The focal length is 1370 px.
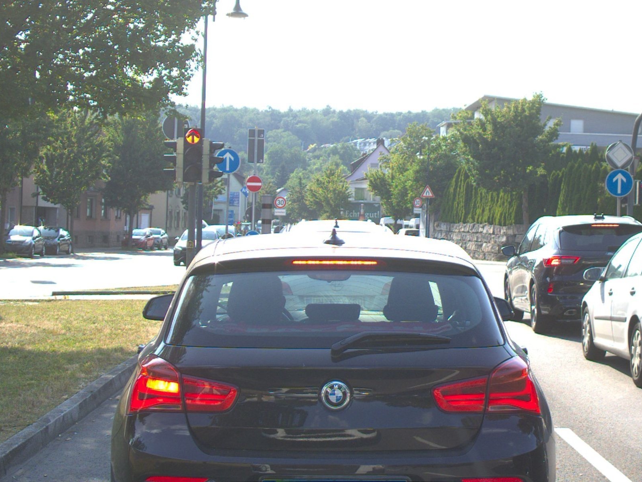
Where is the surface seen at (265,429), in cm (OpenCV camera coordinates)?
(-20, 66, 483)

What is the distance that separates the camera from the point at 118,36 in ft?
58.4

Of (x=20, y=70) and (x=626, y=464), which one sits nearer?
(x=626, y=464)

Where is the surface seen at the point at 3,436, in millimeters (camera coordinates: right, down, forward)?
(-2032, 1239, 8826)

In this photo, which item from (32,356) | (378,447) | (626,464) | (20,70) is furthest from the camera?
(20,70)

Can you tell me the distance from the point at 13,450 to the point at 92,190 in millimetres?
71848

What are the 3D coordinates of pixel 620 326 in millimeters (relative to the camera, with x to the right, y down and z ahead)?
(2994, 851, 13706)

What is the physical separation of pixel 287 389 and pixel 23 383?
7.10 meters

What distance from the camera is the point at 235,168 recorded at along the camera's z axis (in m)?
32.8

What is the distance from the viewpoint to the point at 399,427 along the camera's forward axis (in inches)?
194

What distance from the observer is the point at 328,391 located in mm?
4832

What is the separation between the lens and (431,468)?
4.82 metres

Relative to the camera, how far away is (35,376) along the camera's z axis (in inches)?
478

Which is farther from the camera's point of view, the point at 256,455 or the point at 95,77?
the point at 95,77

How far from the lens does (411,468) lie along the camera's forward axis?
4.80 meters

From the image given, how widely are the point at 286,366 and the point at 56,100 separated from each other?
11.7 metres

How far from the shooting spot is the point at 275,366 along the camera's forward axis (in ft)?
16.3

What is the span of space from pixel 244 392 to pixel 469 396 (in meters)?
0.82

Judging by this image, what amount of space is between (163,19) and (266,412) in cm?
1332

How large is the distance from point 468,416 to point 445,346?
36 cm

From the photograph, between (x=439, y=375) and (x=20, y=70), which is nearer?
(x=439, y=375)

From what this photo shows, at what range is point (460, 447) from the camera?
16.0 feet

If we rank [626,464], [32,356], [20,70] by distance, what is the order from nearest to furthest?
1. [626,464]
2. [32,356]
3. [20,70]
